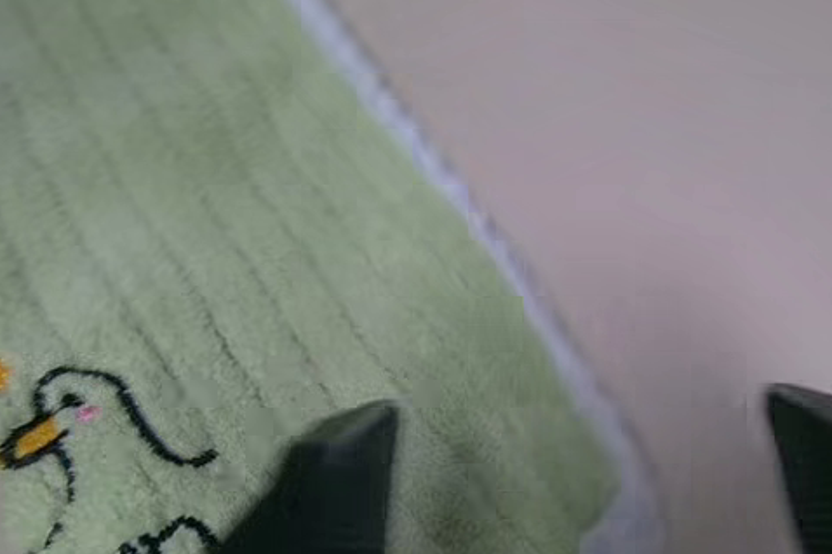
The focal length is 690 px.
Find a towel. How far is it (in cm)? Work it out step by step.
Location: (228, 249)
Edges: (0, 477), (478, 211)
Apparent size = sqrt((478 - 0)^2 + (477 - 211)^2) = 547 px
True size ≈ 11.2 cm
Distance = focal length * true size / apparent size = 690 * 11.2 / 547 = 14.1 cm
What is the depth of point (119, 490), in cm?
12.5
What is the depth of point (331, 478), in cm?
7.6
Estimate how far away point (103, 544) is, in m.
0.121
